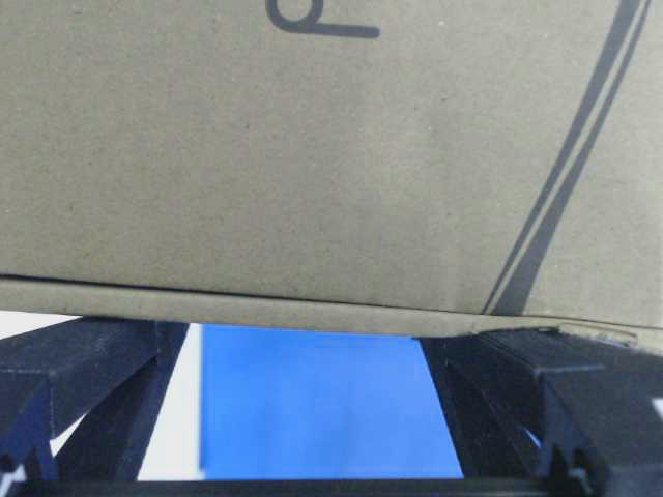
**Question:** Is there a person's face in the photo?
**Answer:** No, there is no face in view.

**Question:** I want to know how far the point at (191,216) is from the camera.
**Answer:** 106 mm

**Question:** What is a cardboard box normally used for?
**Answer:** Storing or shipping things

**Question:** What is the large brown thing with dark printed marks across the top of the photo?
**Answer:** It is a piece of cardboard, likely the side of a box.

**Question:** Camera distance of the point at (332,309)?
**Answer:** 112 mm

